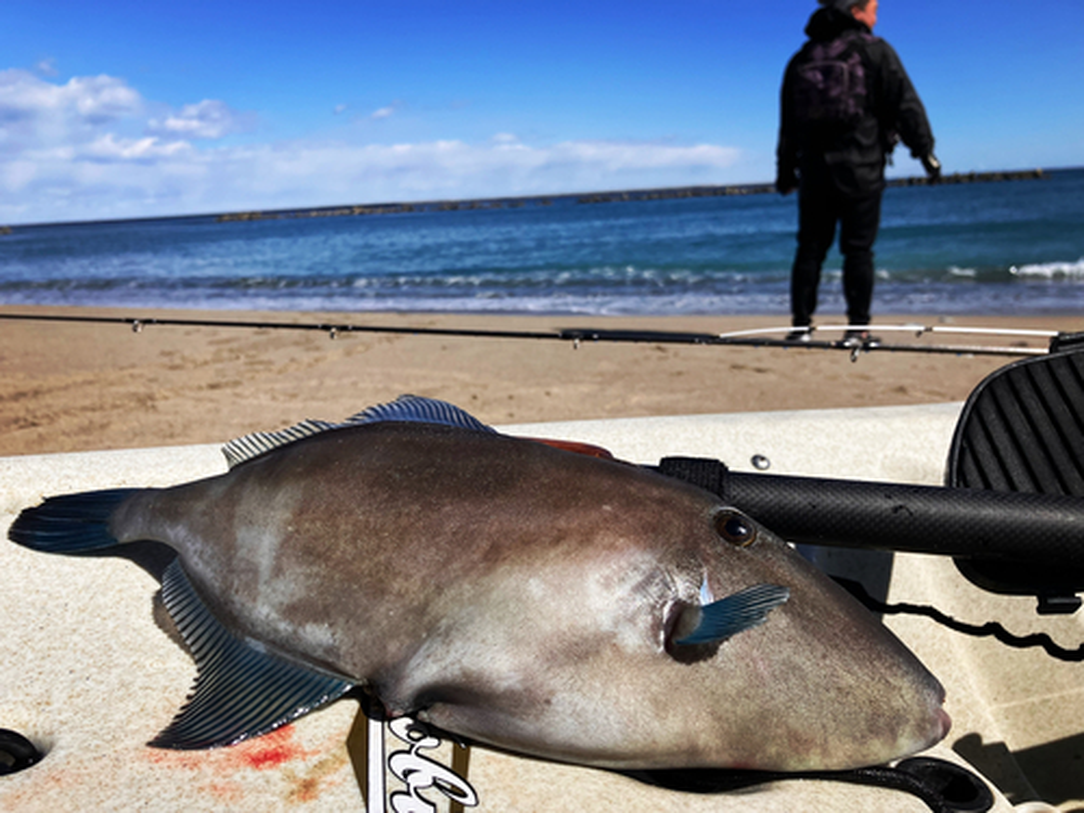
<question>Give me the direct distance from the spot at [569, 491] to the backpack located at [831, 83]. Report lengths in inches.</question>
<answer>Estimated: 157.1 inches.</answer>
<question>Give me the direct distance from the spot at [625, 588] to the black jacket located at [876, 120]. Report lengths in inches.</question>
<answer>Estimated: 166.3 inches.</answer>
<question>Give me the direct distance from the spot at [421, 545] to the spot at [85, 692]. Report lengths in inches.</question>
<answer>Estimated: 24.3 inches.</answer>
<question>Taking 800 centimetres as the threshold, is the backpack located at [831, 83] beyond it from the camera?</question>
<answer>No</answer>
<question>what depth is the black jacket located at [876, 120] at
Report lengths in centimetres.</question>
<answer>Roughly 497.6 centimetres from the viewpoint.</answer>
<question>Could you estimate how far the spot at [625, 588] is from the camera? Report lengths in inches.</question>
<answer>About 53.0 inches.</answer>
